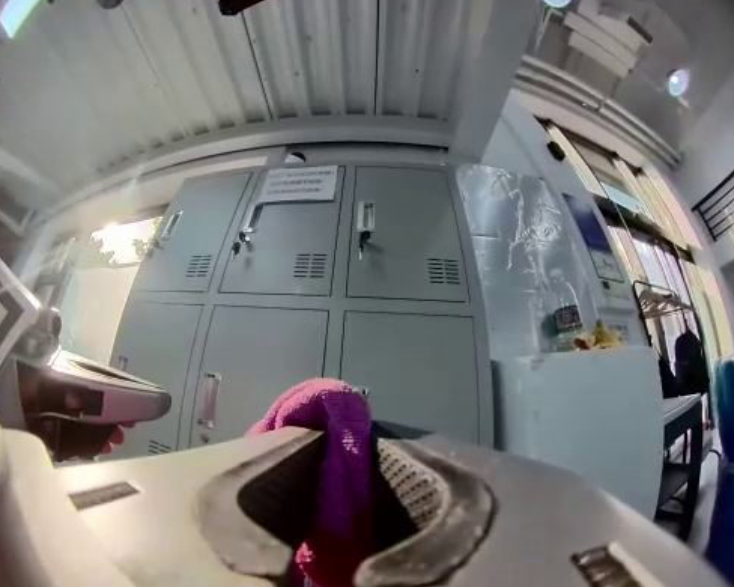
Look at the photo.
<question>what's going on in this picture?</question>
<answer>a gripper is holding a bunched-up pinkish-purple cloth in front of a bank of grey lockers, with a bottle on a white surface off to the right.</answer>
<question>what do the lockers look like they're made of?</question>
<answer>they look like painted metal.</answer>
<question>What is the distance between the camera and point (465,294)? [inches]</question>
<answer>About 18.1 inches from the camera.</answer>
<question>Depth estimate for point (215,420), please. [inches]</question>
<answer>I'd say 13.4 inches.</answer>
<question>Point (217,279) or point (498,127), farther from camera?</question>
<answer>Point (498,127) is the more distant one.</answer>
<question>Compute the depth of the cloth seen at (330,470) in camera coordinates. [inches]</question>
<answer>About 3.0 inches from the camera.</answer>
